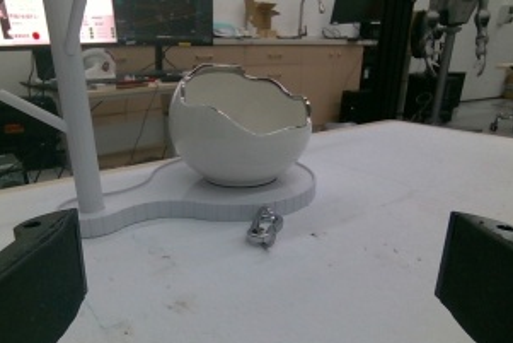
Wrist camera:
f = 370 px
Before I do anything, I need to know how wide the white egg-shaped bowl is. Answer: That'd be about 5.0 inches.
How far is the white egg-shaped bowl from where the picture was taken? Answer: 12.2 inches from the camera.
